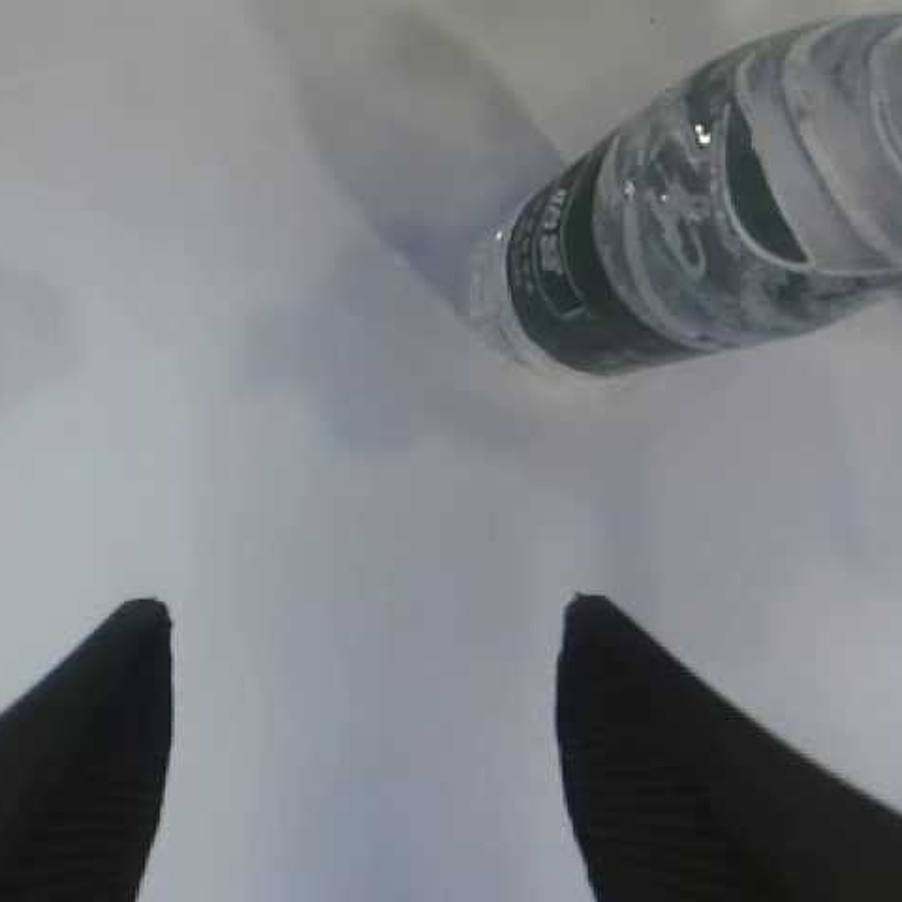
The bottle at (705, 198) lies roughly 112mm from the fingertips.
